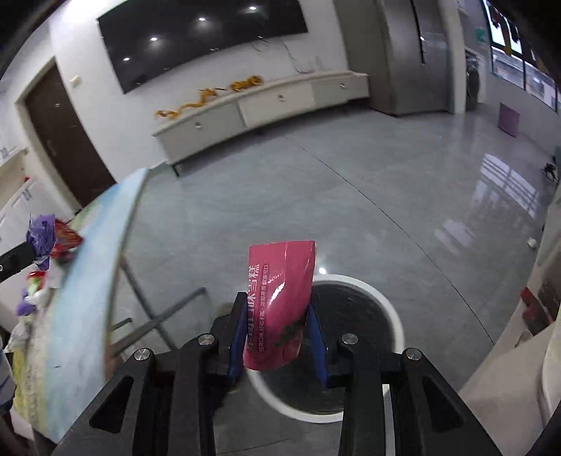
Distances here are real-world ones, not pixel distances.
> How far does pixel (378,138) sit from pixel (274,228)?
Around 100.8 cm, point to point.
> Which one's further back, pixel (300,254) or pixel (378,138)?
Pixel (378,138) lies farther out.
> Need to know if pixel (254,422) is further from the camera than the pink snack pouch at (281,302). Write 1 for yes and 0 for no.
1
> Along the viewing direction, how far away is pixel (269,150)?
The camera is 136.9 cm from pixel (269,150).
> How far away from the viewer does pixel (274,228) sit?
Estimated at 86.4 cm.
> Is it pixel (346,166) or pixel (261,156) that's farther from the camera?
Pixel (261,156) is farther.
> Give the 3D distance separating the pink snack pouch at (281,302) and pixel (346,166).
Close to 111.0 cm.
